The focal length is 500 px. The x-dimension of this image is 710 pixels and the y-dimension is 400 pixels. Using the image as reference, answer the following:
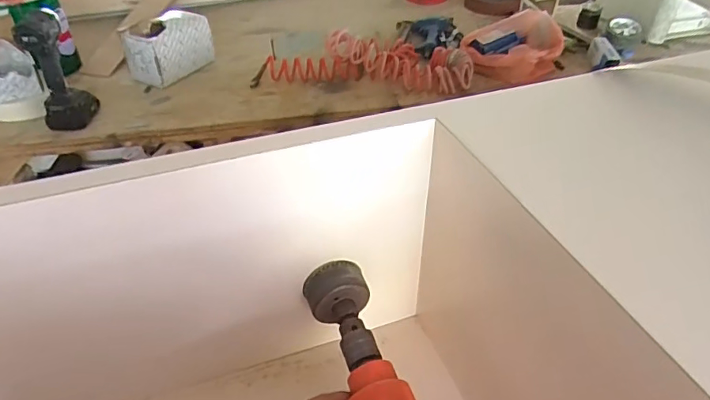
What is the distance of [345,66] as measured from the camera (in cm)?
122.1

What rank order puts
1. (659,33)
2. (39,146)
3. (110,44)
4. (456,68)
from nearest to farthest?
(39,146), (456,68), (110,44), (659,33)

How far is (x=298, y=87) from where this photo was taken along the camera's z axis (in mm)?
1196

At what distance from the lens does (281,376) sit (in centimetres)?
54.3

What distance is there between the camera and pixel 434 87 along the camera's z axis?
1161 millimetres

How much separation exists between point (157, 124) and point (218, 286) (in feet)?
2.225

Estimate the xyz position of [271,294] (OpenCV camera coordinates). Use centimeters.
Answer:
(-9.1, 10.3, 54.1)

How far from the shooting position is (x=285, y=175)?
0.505 metres

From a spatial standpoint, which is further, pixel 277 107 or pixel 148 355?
pixel 277 107

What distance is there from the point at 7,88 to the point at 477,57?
1045 millimetres

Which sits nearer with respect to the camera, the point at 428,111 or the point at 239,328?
the point at 428,111

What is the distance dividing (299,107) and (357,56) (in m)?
0.201

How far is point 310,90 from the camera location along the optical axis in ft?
3.905

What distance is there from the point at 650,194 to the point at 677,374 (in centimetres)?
15.2

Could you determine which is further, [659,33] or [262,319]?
[659,33]

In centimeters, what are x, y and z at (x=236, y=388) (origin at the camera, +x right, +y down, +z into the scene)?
(-12.8, 20.2, 53.3)

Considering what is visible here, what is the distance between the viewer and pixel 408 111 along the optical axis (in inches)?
16.93

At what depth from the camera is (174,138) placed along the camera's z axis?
1.081 m

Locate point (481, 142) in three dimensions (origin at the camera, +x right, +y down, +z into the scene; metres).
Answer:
(0.106, -0.048, 0.414)

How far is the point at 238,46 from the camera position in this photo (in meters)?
1.363

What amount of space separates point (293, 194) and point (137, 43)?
819mm

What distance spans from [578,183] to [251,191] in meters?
0.303

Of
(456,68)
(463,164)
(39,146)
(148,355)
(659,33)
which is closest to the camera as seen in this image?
(463,164)
